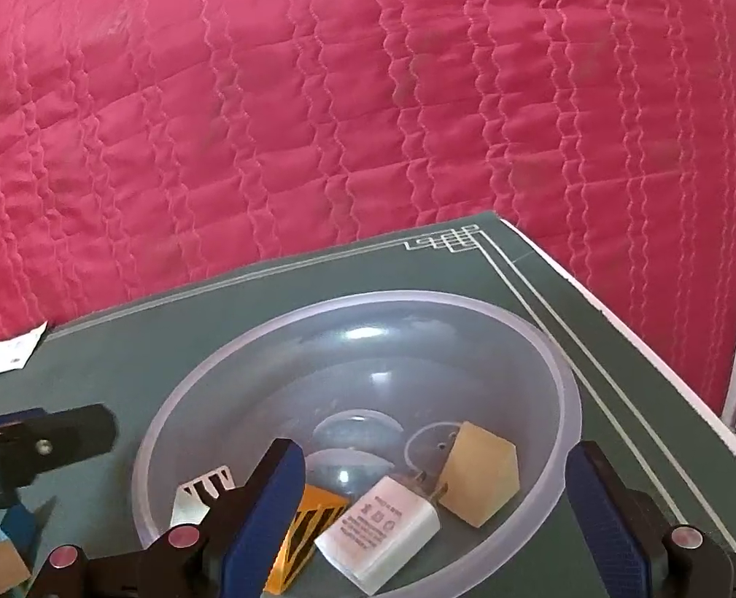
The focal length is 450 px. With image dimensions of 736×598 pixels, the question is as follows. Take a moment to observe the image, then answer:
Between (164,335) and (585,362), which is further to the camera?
(164,335)

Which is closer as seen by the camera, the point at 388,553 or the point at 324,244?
the point at 388,553

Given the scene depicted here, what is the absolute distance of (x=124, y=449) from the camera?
0.27m

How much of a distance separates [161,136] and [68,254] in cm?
21.2

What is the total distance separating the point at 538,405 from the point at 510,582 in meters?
0.08

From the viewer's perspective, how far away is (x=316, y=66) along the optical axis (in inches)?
18.09

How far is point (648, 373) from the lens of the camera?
0.22 metres

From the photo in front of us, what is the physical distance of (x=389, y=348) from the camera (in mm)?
291

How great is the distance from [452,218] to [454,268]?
150 millimetres

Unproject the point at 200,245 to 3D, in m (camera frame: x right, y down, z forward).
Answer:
(-0.211, -0.068, 0.532)

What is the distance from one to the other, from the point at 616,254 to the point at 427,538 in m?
0.54

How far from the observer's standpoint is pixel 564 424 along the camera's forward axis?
166 millimetres

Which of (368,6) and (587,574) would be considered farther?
(368,6)

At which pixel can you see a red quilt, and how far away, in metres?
(286, 52), 0.450 metres

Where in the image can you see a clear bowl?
[548,373]

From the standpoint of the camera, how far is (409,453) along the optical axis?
21.3 cm

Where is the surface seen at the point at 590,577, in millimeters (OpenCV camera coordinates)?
(82, 106, 132)

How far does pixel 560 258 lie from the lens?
55.4cm

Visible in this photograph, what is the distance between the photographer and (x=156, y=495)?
18.6cm
